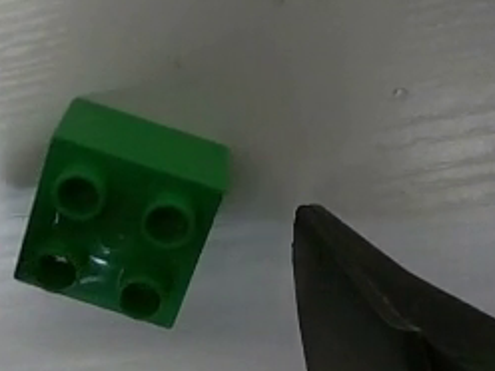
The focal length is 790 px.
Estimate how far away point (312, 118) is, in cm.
14.7
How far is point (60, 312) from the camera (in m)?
0.169
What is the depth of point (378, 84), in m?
0.144
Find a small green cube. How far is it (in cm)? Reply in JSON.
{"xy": [130, 192], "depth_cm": 13.5}
